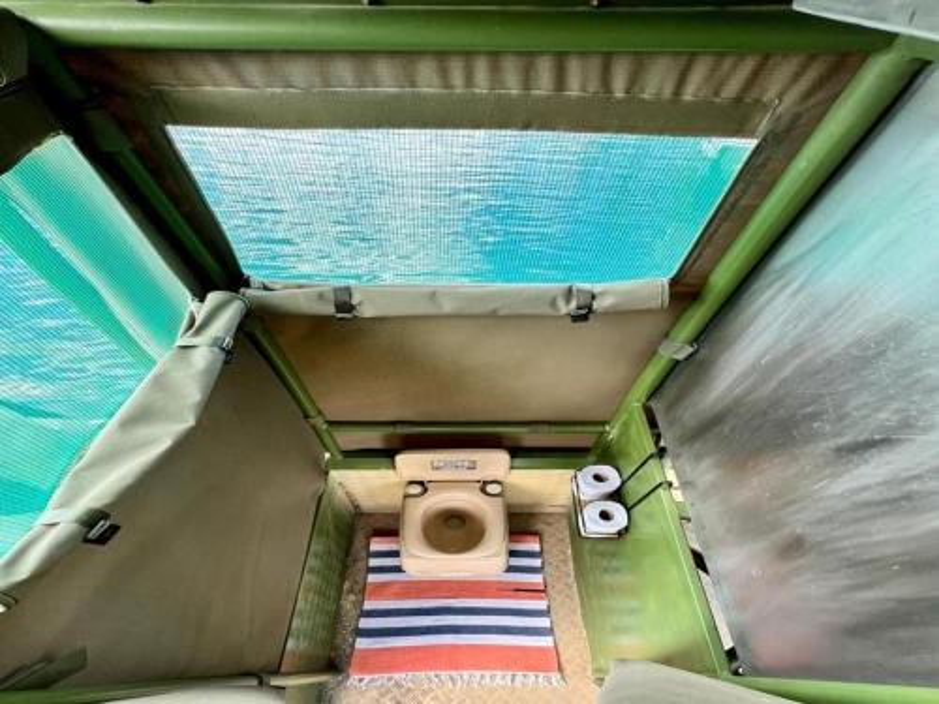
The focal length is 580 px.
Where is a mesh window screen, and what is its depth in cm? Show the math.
Position in the image: (457, 199)
Edges: (203, 194), (716, 205)
Span in the image = sqrt((716 - 203)**2 + (205 - 194)**2) = 513 px
Physical span ~ 95.8 cm
Depth = focal length * physical span / span in the image = 580 * 95.8 / 513 = 108.3 cm
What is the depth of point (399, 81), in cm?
91.6
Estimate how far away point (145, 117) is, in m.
0.94
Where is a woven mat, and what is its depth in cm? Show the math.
Position in the image: (455, 624)
Edges: (359, 626), (549, 622)
Span in the image = sqrt((549 - 359)**2 + (626 - 622)**2) = 190 px
Physical span ~ 60.2 cm
Depth = focal length * physical span / span in the image = 580 * 60.2 / 190 = 183.8 cm
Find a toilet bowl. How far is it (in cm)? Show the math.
Position in the image: (453, 513)
Edges: (449, 451), (457, 575)
Span in the image = sqrt((457 - 449)**2 + (575 - 451)**2) = 124 px
Physical span ~ 40.8 cm
Depth = focal length * physical span / span in the image = 580 * 40.8 / 124 = 190.8 cm
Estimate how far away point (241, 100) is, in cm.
92.7
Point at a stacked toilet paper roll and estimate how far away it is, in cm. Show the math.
Position in the image: (598, 496)
Edges: (592, 464), (609, 534)
Span in the image = sqrt((609 - 592)**2 + (534 - 464)**2) = 72 px
Physical span ~ 19.5 cm
Depth = focal length * physical span / span in the image = 580 * 19.5 / 72 = 157.1 cm
